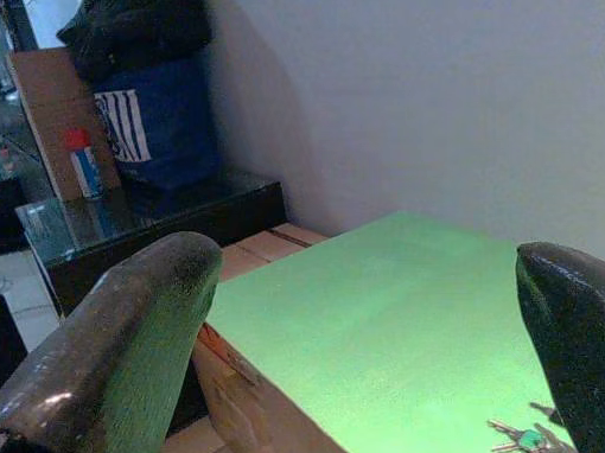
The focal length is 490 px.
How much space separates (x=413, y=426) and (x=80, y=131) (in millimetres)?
1048

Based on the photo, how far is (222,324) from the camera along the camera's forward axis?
0.603m

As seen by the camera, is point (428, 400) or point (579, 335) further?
point (428, 400)

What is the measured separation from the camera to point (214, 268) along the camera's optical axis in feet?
0.322

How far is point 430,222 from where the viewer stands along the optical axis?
812 millimetres

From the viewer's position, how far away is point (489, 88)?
65.8 centimetres

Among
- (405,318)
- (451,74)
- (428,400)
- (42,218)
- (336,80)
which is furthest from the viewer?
(42,218)

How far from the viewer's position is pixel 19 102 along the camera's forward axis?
1174 mm

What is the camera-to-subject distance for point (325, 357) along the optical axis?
522mm

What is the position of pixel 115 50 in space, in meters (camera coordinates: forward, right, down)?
(1.069, -0.413, -0.390)

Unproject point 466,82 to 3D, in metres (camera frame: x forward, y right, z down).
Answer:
(0.683, 0.239, -0.210)

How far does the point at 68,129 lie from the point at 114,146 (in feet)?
0.353

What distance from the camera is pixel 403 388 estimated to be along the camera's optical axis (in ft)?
1.524

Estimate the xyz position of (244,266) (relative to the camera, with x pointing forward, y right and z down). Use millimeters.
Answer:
(950, -112, 79)

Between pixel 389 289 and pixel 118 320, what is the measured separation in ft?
1.922

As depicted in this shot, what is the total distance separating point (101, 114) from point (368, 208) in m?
0.695

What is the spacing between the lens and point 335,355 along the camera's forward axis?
0.525 metres

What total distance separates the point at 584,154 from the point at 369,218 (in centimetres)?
42.2

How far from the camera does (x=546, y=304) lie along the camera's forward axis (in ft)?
0.279

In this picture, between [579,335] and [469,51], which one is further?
[469,51]

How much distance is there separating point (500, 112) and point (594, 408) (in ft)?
2.163

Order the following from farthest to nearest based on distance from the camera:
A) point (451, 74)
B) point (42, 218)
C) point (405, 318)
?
1. point (42, 218)
2. point (451, 74)
3. point (405, 318)

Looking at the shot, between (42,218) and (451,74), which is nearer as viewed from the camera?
(451,74)
